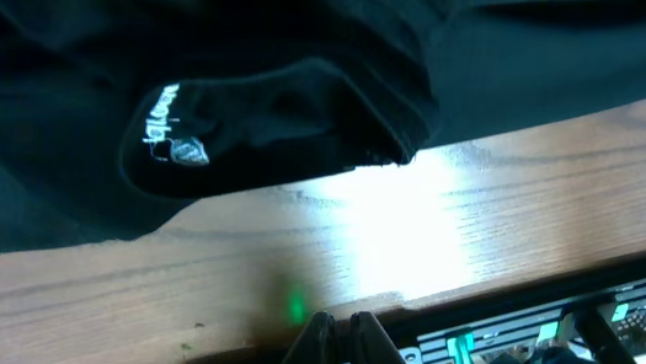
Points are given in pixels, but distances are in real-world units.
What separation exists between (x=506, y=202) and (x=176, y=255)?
0.732ft

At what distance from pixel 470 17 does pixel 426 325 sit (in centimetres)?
24.7

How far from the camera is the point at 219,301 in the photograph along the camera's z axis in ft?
0.975

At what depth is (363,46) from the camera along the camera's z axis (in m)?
0.151

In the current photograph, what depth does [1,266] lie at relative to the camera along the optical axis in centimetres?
25.2

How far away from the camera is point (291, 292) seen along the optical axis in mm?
300

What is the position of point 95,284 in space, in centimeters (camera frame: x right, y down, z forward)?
(-15.2, 6.9, 27.2)

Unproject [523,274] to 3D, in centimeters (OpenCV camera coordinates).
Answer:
(16.7, 7.7, 32.2)

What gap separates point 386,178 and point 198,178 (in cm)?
11.3

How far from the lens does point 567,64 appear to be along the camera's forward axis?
0.196m

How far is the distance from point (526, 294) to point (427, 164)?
0.177 m

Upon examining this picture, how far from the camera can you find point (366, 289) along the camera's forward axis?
1.015ft

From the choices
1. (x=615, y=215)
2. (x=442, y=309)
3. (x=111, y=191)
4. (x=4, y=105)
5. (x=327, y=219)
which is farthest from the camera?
(x=442, y=309)

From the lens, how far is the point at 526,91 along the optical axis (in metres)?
0.204

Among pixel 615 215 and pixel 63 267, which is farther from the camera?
pixel 615 215

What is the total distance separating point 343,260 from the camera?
0.935ft

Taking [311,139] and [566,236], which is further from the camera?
[566,236]

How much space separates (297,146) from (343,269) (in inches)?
5.25

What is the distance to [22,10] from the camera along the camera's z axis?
0.136m

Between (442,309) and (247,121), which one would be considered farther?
(442,309)

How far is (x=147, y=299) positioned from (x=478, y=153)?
24.5cm

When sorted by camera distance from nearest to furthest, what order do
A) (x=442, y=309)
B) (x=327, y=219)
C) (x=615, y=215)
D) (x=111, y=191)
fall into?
(x=111, y=191) → (x=327, y=219) → (x=615, y=215) → (x=442, y=309)

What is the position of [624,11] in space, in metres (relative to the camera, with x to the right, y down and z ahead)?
(0.147, -0.083, 0.188)
